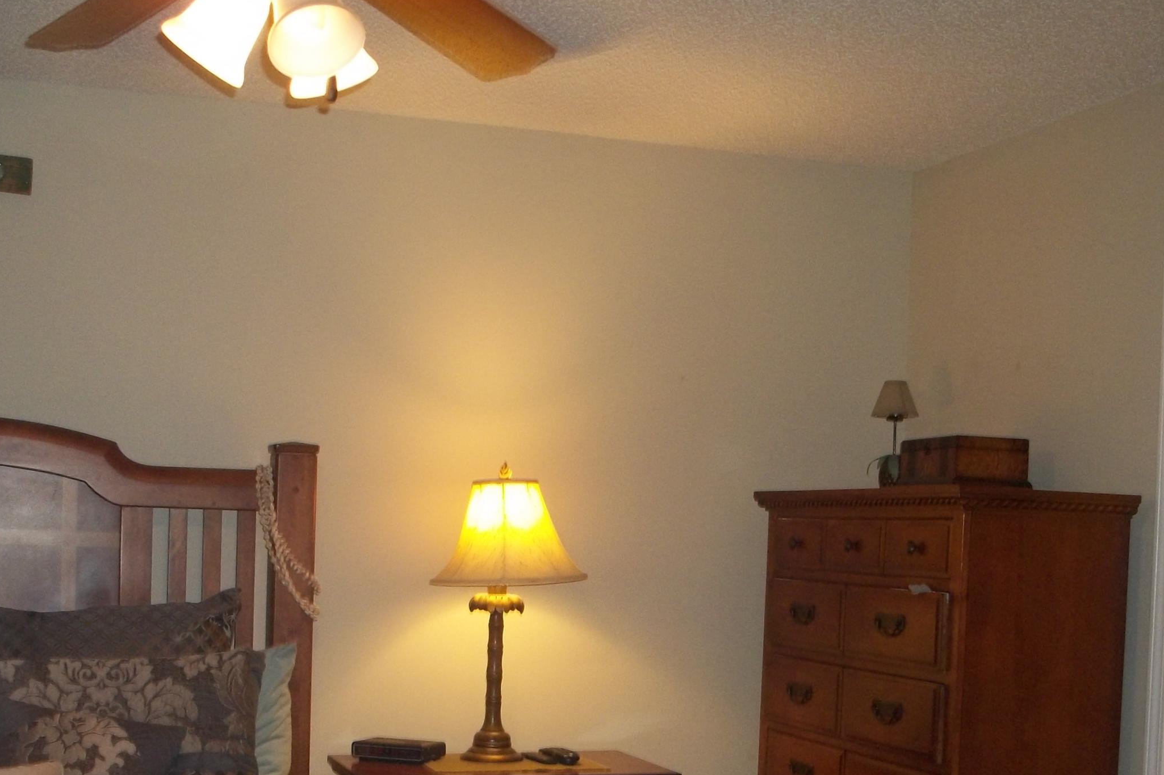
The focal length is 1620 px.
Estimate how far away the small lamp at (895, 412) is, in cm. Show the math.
Edges: (908, 386), (879, 484)
Actual size ≈ 26.0 cm
Apparent size = √((908 − 879)² + (484 − 386)²) = 102 px
Distance from the camera = focal length × actual size ÷ apparent size = 1620 × 26.0 ÷ 102 = 412.9 cm
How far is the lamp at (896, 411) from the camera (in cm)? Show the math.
Edges: (908, 385), (878, 483)
Actual size ≈ 26.0 cm
Apparent size = √((908 − 878)² + (483 − 385)²) = 102 px
Distance from the camera = focal length × actual size ÷ apparent size = 1620 × 26.0 ÷ 102 = 412.9 cm
